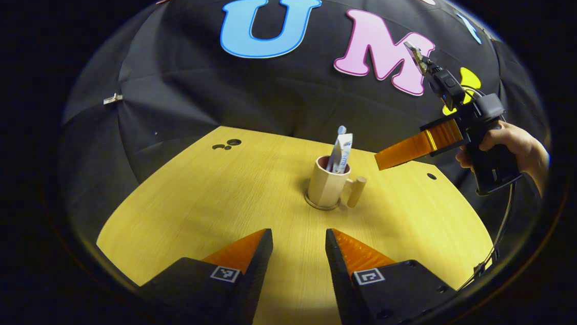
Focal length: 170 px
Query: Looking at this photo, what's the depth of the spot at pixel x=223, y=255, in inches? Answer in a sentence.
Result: The distance from the camera to the spot at pixel x=223, y=255 is 3.8 inches.
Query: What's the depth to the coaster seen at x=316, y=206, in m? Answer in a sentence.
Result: The z-distance from the camera to the coaster seen at x=316, y=206 is 0.365 meters.
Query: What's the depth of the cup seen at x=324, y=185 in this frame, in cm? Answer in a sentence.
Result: Seen from the camera, the cup seen at x=324, y=185 lies at a depth of 33.1 centimeters.
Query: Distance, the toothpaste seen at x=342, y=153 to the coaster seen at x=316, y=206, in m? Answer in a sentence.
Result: A string stretched from the toothpaste seen at x=342, y=153 to the coaster seen at x=316, y=206 would measure 0.156 meters.
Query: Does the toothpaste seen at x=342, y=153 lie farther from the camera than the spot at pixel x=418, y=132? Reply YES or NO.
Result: NO
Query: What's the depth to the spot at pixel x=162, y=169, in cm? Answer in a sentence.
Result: Measured from the camera, the spot at pixel x=162, y=169 is 39.1 centimeters away.
